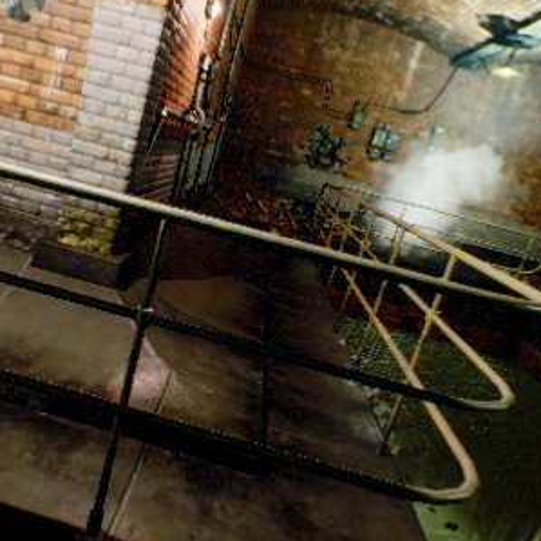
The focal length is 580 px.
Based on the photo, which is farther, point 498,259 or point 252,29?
point 498,259

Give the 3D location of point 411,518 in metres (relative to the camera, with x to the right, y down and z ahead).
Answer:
(0.70, 1.28, 3.05)

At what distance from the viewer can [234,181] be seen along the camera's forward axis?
43.2 feet

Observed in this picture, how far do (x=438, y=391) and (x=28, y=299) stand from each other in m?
10.6

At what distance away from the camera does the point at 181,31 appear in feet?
17.8

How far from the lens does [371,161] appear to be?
550 inches

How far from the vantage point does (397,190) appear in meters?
13.9

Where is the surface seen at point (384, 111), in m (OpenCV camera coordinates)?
(2.45, -3.56, 13.77)

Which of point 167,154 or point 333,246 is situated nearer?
point 167,154

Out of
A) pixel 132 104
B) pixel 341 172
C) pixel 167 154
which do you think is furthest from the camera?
pixel 341 172

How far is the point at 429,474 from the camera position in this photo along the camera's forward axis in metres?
13.1

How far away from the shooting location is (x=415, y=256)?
1366cm

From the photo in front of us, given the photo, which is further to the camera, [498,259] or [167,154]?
[498,259]

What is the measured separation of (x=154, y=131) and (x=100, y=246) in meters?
1.45

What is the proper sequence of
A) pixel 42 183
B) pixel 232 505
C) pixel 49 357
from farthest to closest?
pixel 49 357 > pixel 232 505 > pixel 42 183

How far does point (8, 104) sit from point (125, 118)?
94 centimetres

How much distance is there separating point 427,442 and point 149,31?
37.3 ft

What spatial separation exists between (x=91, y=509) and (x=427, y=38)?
12.8 meters

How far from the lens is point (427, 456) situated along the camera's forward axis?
42.6 feet

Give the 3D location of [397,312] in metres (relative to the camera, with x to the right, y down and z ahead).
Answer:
(2.50, 0.89, 12.36)

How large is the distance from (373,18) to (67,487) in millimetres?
12723

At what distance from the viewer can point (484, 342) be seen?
12496 millimetres

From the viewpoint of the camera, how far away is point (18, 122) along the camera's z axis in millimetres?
4017
